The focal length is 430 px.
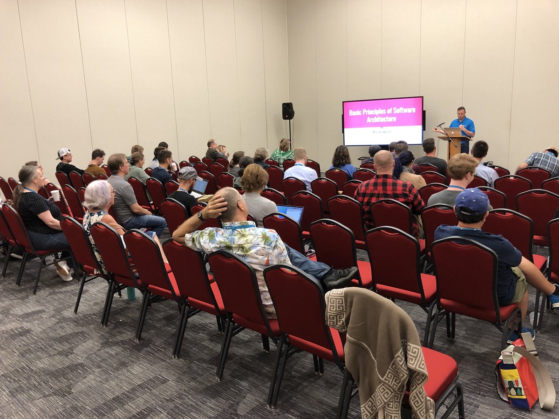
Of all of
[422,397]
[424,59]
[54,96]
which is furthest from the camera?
[424,59]

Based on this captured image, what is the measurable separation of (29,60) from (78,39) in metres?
1.32

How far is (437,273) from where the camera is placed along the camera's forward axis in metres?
2.96

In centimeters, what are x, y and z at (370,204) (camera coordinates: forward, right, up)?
(460, 98, 5)

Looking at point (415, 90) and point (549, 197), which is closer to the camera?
point (549, 197)

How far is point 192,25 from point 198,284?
11589 mm

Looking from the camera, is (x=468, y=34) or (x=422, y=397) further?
(x=468, y=34)

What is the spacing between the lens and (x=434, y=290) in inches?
127

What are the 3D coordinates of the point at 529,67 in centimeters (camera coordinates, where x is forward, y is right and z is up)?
(1072, 626, 355)

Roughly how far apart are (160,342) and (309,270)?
1.52 metres

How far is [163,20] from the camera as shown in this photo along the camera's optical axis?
12172 mm

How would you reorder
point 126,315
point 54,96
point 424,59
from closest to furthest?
point 126,315 < point 54,96 < point 424,59

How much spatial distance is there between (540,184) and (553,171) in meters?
0.90

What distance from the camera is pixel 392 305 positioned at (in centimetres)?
164

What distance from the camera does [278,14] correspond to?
592 inches

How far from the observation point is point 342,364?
241 cm

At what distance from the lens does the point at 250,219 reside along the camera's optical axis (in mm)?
4340

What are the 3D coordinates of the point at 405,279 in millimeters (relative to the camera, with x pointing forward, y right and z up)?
(3174, 931, -520)

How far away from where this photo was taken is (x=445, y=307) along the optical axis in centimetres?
304

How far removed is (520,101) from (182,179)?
971cm

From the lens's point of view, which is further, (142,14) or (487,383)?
(142,14)

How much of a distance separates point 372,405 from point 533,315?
8.18 feet

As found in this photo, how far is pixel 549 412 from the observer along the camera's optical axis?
2.52 metres
